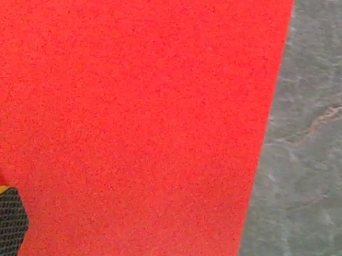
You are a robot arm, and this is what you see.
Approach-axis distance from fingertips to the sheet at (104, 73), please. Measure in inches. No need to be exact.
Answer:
Roughly 1 in ahead of the tips.
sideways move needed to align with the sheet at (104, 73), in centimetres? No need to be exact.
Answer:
My estimate is 3 cm left.
